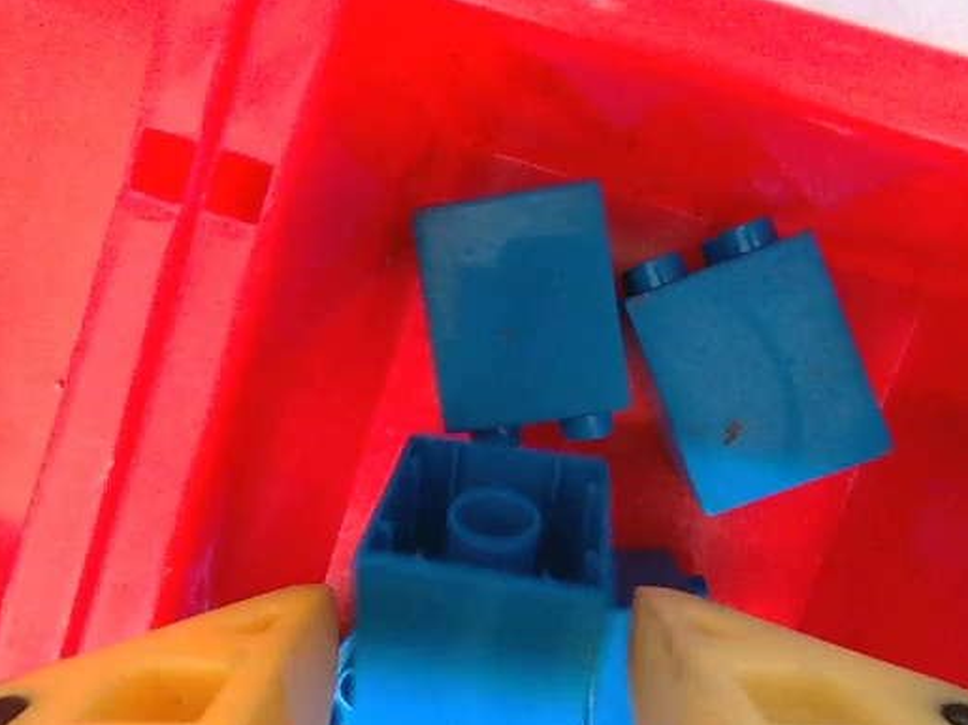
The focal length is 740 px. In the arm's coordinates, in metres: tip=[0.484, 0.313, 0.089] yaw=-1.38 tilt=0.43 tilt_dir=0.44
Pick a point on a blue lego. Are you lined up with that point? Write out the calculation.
Blue lego: at (481, 575)
Going straight down, the gripper lands at: (483, 622)
Offset right in the picture ≈ 0.000 m
Offset up in the picture ≈ 0.007 m
Picture right, in the arm's axes = (cos(yaw), sin(yaw)) = (cos(-1.38), sin(-1.38)) = (0.190, -0.982)
Picture up, in the arm's axes = (-sin(yaw), cos(yaw)) = (0.982, 0.190)
Move = offset right × picture right + offset up × picture up = 0.000 × (0.190, -0.982) + 0.007 × (0.982, 0.190) = (0.007, 0.001) m
Goal = tip + move = (0.484, 0.313) + (0.007, 0.001) = (0.491, 0.314) m
Distance to move = √(0.007² + 0.001²) = 0.007 m
Lined up (within 0.02 m)? 0.007 < 0.02, so yes
